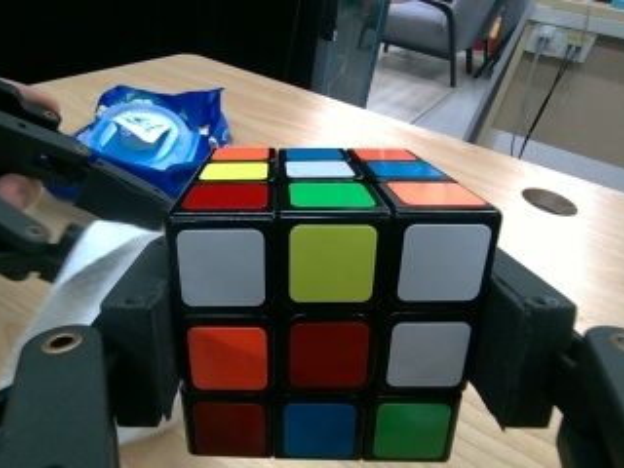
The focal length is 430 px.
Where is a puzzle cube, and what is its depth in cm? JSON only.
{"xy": [328, 293], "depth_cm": 7.1}
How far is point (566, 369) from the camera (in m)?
0.064
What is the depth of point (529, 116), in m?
1.415
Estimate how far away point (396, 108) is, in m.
2.434
